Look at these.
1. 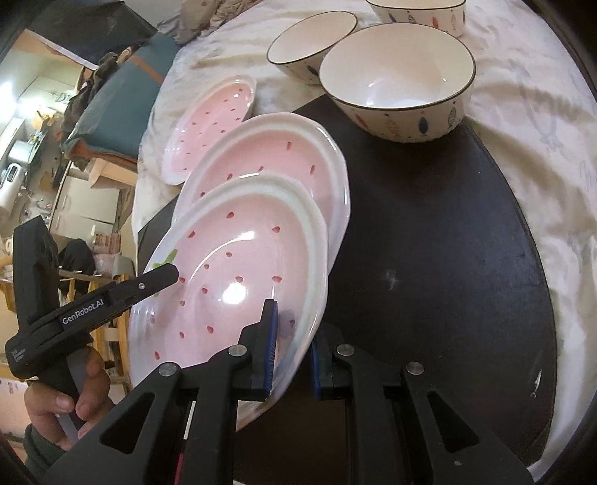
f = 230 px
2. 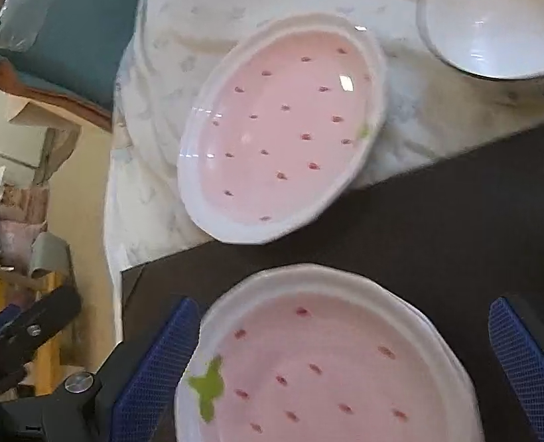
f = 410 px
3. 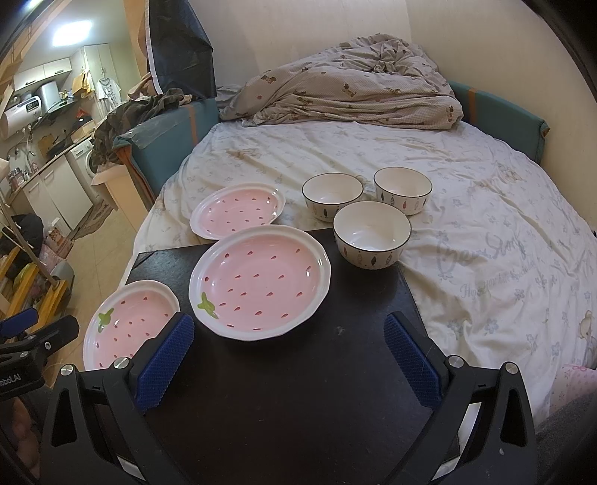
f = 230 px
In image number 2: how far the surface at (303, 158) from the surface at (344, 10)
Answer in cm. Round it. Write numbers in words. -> fourteen centimetres
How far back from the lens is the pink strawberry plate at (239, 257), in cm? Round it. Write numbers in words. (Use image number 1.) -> seventeen centimetres
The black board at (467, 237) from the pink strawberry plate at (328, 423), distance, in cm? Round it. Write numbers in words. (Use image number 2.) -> fourteen centimetres
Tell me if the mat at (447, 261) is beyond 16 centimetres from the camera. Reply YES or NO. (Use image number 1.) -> NO
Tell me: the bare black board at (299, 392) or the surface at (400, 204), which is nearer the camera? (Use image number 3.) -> the bare black board at (299, 392)
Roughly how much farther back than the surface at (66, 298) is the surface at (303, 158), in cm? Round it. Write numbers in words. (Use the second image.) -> twelve centimetres
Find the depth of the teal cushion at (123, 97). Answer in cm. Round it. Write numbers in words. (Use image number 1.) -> forty-three centimetres
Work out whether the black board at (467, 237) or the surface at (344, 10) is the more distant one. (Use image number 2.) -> the surface at (344, 10)
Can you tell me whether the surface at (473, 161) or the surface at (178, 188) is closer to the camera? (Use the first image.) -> the surface at (473, 161)
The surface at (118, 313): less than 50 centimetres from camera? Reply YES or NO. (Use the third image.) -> YES
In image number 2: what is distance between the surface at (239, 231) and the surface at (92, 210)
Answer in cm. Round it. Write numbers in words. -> one hundred fifty-three centimetres
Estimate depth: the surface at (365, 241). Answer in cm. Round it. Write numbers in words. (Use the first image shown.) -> fifteen centimetres
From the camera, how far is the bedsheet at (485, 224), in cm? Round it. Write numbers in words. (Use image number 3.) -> thirty-three centimetres
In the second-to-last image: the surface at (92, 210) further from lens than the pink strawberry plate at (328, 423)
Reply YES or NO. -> YES
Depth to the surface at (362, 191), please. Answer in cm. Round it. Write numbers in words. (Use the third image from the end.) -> sixteen centimetres
